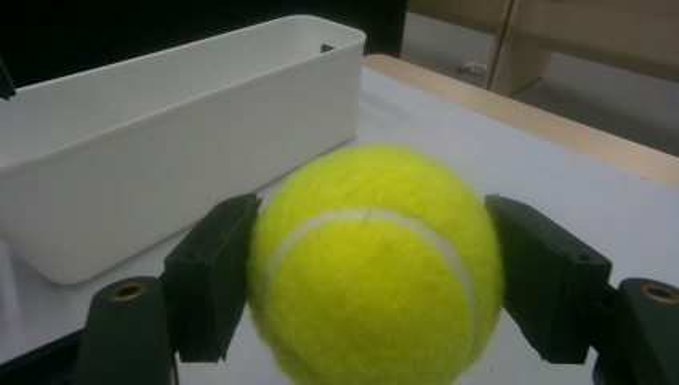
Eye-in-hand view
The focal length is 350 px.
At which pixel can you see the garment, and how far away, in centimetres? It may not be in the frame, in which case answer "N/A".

N/A

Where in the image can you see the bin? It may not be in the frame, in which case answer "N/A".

(x=184, y=137)

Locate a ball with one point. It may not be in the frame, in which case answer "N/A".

(x=377, y=265)

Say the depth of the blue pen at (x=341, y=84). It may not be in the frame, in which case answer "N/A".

N/A

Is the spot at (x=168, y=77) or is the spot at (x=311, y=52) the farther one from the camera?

The spot at (x=311, y=52)

